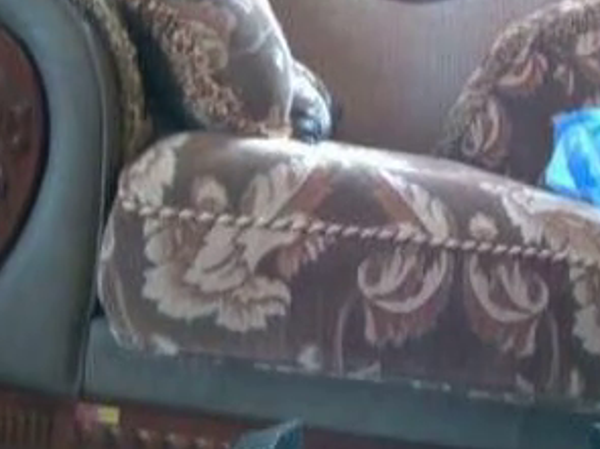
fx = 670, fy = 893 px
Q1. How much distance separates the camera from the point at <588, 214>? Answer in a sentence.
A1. In this image, the depth of the point at <588, 214> is roughly 1.024 meters.

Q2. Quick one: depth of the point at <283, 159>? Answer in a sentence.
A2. In this image, the depth of the point at <283, 159> is roughly 0.953 meters.

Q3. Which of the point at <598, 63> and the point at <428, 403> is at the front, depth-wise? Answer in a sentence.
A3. Looking at the point at <598, 63> and the point at <428, 403>, the camera sits closer to the point at <428, 403>.

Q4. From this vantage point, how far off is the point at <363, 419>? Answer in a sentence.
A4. The range from the camera to the point at <363, 419> is 1.027 meters.

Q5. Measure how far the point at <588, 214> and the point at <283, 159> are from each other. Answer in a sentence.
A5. In the real scene, the point at <588, 214> and the point at <283, 159> are separated by 0.500 meters, point to point.

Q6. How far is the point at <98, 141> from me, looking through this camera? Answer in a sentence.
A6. Seen from the camera, the point at <98, 141> lies at a depth of 0.938 meters.

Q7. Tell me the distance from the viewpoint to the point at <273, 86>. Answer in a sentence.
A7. The point at <273, 86> lies at roughly 1.083 meters from the camera.

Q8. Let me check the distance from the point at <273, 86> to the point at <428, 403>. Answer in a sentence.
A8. A straight line from the point at <273, 86> to the point at <428, 403> would be 0.452 meters long.

